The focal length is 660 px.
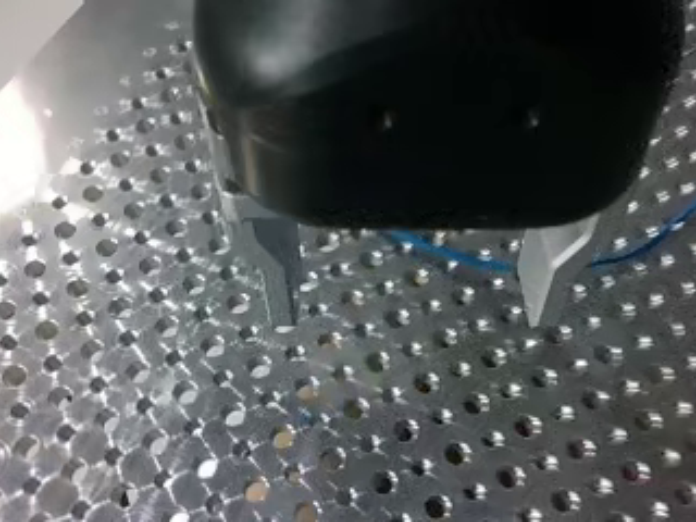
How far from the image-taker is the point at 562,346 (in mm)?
255

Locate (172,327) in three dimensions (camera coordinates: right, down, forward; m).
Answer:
(-0.068, 0.026, 0.259)

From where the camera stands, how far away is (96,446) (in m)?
0.237

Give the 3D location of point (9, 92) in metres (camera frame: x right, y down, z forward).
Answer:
(-0.156, -0.078, 0.314)

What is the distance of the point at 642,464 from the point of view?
0.234 m

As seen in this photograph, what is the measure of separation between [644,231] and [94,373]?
23.0 cm

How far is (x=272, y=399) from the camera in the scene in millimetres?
245

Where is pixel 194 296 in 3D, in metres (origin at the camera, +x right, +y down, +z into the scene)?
(-0.061, 0.014, 0.265)

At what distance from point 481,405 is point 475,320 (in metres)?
0.034

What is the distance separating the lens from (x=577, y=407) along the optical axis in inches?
9.60

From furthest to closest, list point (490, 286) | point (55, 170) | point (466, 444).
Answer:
1. point (55, 170)
2. point (490, 286)
3. point (466, 444)

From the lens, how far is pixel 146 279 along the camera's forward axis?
0.880 ft

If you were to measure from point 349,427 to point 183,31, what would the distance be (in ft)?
0.701

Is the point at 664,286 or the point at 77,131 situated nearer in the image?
the point at 664,286

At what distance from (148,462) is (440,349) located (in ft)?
0.376

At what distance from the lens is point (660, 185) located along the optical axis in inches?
11.46

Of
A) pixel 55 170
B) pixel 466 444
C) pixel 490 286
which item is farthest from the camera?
pixel 55 170

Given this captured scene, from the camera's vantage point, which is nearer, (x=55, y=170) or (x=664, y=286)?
(x=664, y=286)

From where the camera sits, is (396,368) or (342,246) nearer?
(396,368)

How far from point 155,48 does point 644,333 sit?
0.845ft

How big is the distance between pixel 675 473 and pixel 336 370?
0.128 meters

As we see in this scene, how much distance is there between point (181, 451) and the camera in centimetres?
23.6

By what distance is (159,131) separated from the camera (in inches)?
11.94
